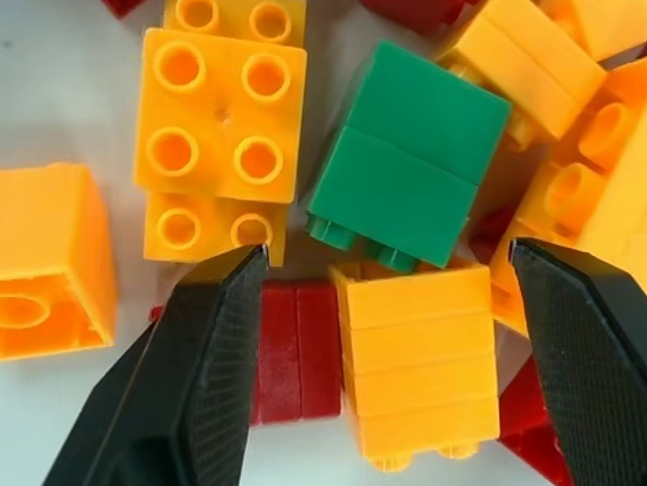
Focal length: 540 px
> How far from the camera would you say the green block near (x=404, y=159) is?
about 110mm
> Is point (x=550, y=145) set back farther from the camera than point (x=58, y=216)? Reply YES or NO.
YES
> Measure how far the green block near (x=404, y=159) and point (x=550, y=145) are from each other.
about 47mm
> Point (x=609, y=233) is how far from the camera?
about 107mm
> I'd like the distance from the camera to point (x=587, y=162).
about 115mm
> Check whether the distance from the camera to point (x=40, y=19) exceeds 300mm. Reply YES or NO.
NO
